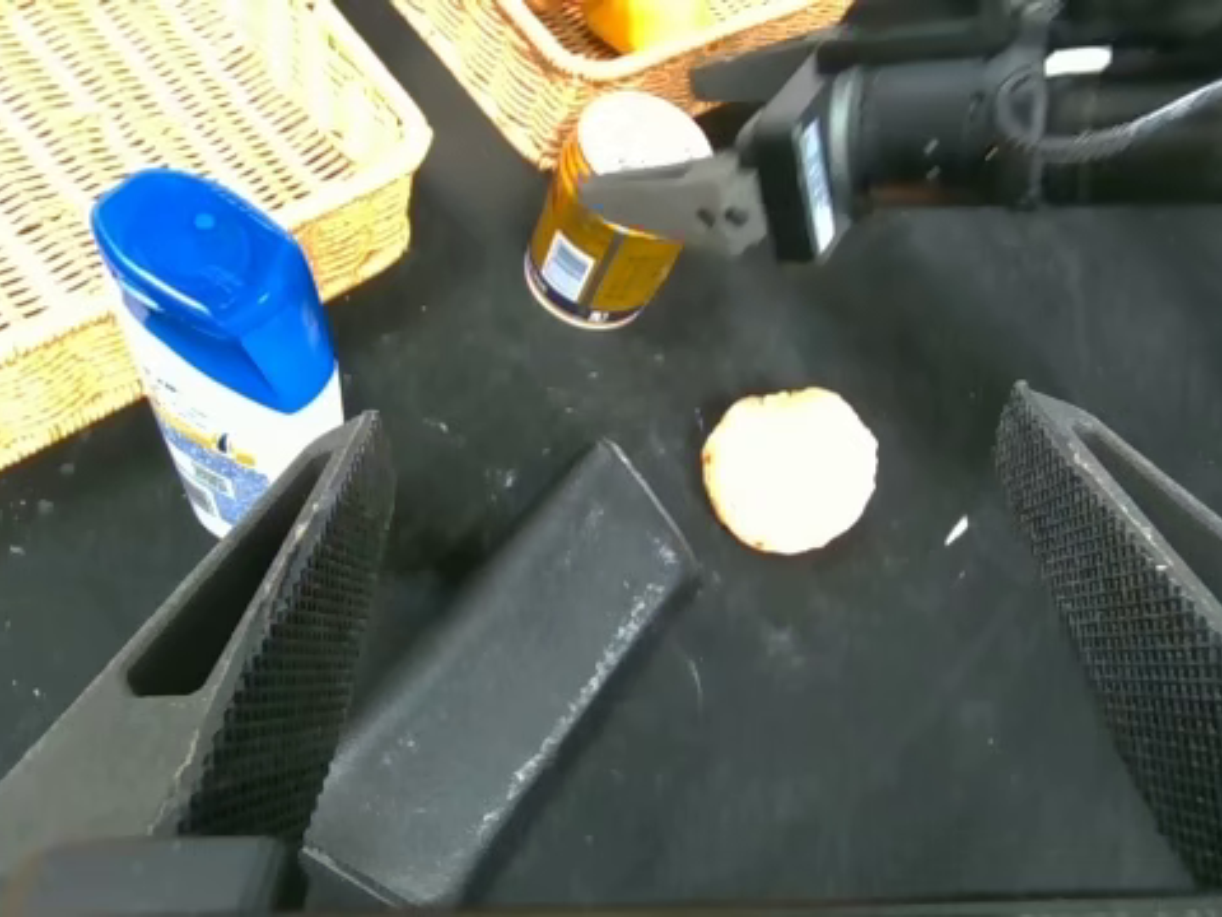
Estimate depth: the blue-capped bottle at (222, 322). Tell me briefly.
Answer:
The distance between the lens and the blue-capped bottle at (222, 322) is 0.175 m.
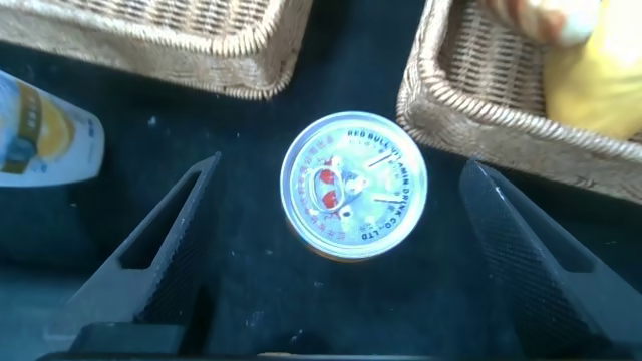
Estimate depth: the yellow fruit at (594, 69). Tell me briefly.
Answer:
The distance between the lens and the yellow fruit at (594, 69) is 0.164 m.
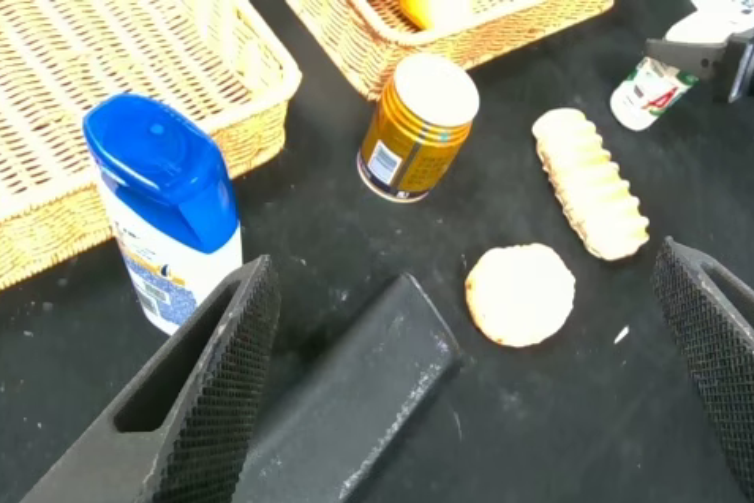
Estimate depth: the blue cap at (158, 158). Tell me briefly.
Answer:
The distance between the lens and the blue cap at (158, 158) is 0.169 m.
